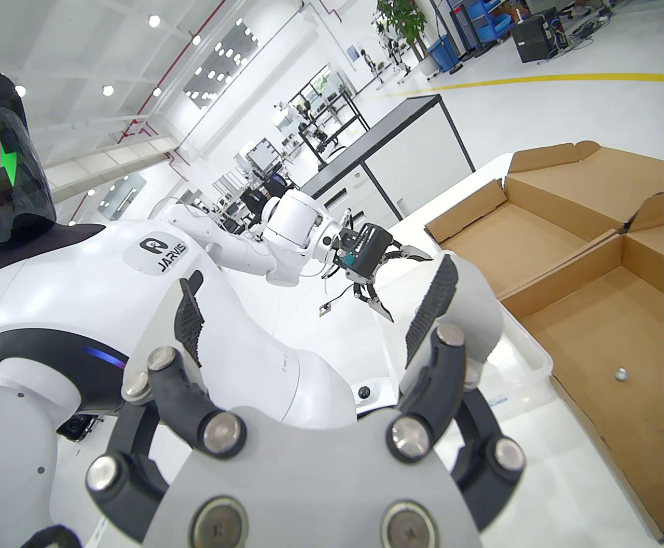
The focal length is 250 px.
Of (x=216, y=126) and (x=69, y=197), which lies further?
(x=216, y=126)

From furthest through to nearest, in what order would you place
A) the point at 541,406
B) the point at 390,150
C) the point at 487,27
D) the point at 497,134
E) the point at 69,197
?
the point at 69,197 → the point at 487,27 → the point at 497,134 → the point at 390,150 → the point at 541,406

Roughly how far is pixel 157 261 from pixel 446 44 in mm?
4517

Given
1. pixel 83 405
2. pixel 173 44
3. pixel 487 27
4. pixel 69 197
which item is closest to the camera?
pixel 83 405

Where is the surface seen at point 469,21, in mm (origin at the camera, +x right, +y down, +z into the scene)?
(1952, -3167, 2854)

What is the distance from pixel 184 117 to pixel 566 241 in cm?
704.5

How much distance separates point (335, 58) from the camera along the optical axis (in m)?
4.583

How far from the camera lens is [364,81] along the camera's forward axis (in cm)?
467.3

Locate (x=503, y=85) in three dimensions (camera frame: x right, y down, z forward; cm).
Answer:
(221.4, -217.1, 271.2)

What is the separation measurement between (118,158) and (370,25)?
17.972 feet

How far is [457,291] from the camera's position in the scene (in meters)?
0.081

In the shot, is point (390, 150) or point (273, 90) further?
point (273, 90)

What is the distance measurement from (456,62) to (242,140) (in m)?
4.368

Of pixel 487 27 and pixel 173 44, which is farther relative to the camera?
pixel 173 44

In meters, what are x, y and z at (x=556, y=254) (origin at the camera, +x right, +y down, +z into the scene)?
(0.460, -0.026, 0.448)

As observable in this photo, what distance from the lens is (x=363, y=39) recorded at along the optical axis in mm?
4375

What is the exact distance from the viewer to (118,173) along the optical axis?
15.774 ft

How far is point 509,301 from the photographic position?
399 millimetres

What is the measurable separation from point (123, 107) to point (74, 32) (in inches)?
79.50

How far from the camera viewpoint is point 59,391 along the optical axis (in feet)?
0.833

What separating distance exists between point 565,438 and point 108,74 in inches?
244.13

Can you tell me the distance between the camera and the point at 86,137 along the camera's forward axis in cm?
446.2

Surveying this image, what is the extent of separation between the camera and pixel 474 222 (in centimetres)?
64.8
